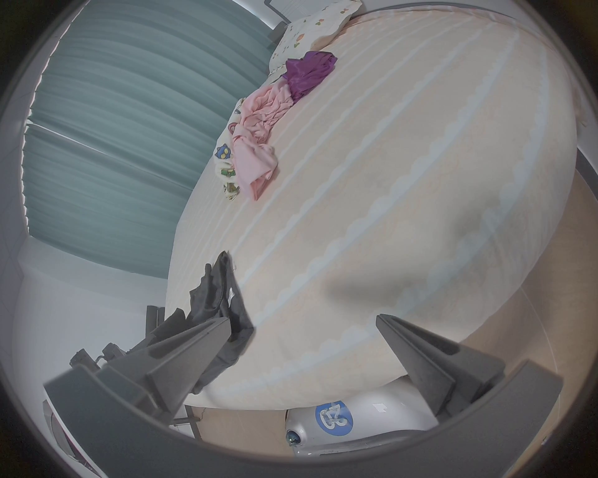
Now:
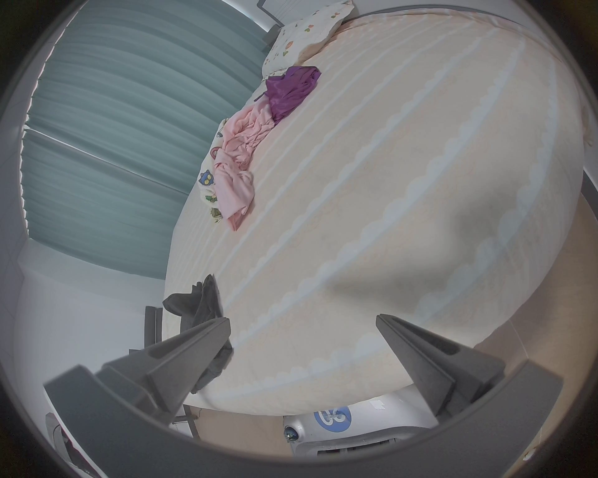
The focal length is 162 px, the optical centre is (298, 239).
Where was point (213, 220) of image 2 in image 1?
[227, 197]
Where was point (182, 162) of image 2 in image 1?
[186, 158]
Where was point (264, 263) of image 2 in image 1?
[297, 220]
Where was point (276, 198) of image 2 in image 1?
[306, 158]
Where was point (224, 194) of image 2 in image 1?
[246, 161]
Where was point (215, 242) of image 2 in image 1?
[229, 219]
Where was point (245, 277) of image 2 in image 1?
[272, 241]
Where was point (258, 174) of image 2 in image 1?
[279, 145]
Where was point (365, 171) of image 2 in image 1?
[402, 121]
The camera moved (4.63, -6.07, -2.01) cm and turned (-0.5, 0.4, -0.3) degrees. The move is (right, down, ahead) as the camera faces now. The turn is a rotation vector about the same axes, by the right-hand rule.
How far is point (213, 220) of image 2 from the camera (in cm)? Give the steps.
In image 1: (227, 197)
Lens distortion: too large to triangulate
Depth ≈ 45.1 cm
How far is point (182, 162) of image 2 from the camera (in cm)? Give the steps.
In image 1: (186, 158)
Lens distortion: too large to triangulate
Depth ≈ 125.7 cm
